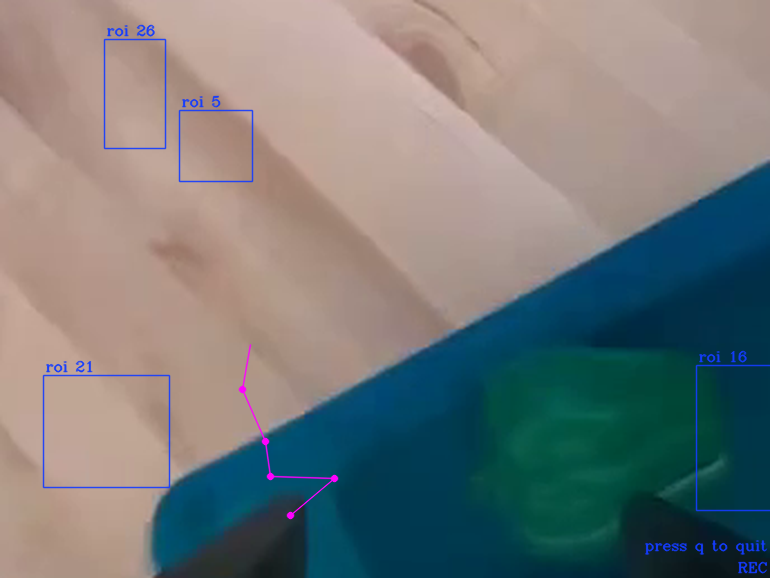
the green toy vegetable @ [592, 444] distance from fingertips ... 64 mm.
